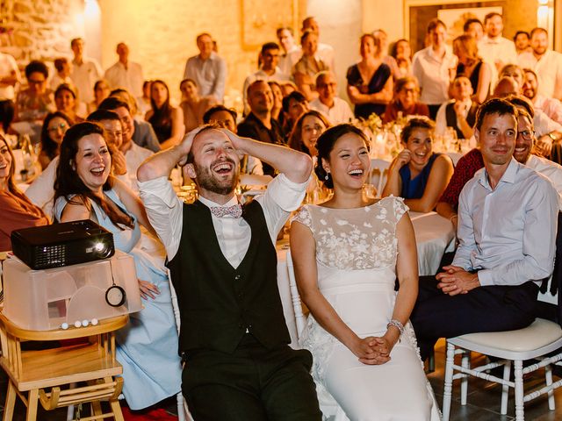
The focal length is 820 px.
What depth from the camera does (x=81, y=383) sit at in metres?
3.61

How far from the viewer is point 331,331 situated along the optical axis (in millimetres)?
3025

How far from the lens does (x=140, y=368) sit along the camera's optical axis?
3631 mm

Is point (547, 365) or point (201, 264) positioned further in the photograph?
point (547, 365)

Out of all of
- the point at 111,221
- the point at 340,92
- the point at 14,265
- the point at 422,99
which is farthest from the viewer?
the point at 340,92

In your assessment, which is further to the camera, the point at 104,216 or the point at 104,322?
the point at 104,216

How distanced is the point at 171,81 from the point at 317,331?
38.6ft

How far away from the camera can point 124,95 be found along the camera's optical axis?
6.36 m

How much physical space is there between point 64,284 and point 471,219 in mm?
1861

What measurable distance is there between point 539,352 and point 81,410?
73.3 inches

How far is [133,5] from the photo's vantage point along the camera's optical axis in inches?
554

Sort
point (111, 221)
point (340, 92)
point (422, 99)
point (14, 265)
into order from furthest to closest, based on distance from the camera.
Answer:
point (340, 92)
point (422, 99)
point (111, 221)
point (14, 265)

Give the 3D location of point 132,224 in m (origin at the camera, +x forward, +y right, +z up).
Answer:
(3.58, -0.65, -0.06)

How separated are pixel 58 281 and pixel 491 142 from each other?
6.25 feet

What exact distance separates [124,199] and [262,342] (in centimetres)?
121

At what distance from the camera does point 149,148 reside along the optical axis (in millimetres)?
6453

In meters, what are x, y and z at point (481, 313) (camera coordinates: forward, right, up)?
(3.28, 0.80, -0.41)

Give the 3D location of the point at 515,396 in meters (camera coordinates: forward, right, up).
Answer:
(3.42, 0.98, -0.78)

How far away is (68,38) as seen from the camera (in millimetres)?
12781

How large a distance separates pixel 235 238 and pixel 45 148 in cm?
327

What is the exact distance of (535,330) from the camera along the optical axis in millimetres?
3281

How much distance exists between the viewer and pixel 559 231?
3.32m

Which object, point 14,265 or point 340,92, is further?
point 340,92
